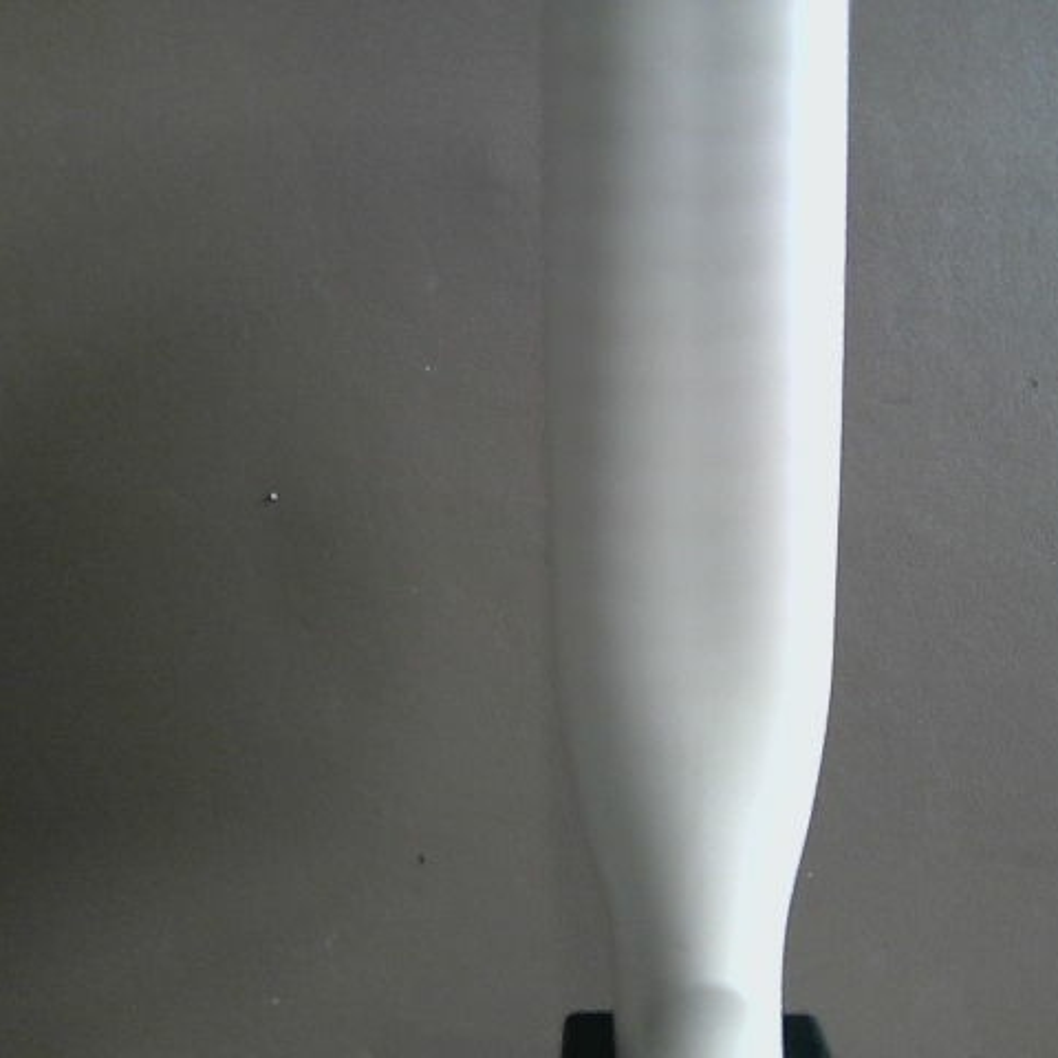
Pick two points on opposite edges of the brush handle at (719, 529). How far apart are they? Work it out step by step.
True span: about 3.3 cm
Edge pixels: (552, 529), (834, 529)
Span in the image = 834 - 552 = 282 px
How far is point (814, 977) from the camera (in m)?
0.24
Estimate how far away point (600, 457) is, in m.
0.11
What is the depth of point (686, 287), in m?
0.11
